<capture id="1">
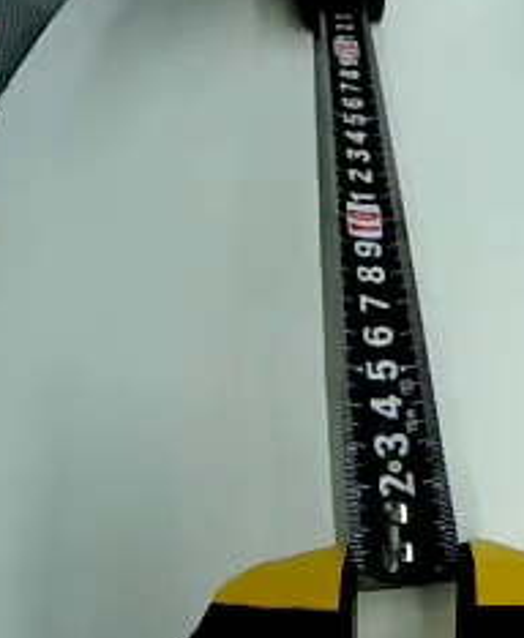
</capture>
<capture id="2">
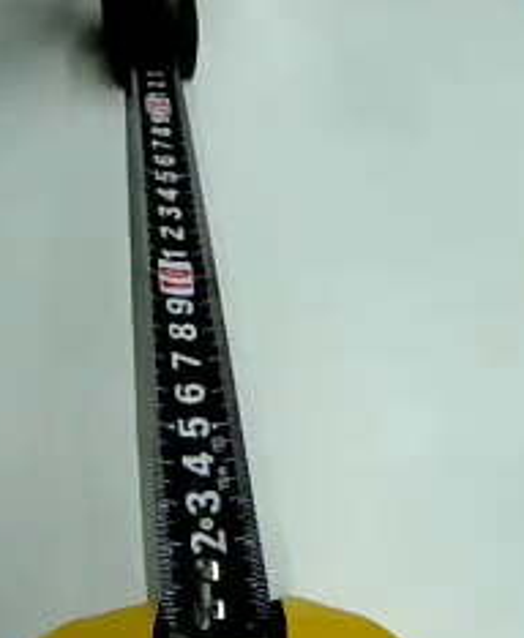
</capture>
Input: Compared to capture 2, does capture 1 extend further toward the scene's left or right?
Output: left
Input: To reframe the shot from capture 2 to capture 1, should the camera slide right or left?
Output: left
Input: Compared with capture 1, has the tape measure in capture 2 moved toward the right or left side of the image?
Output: left
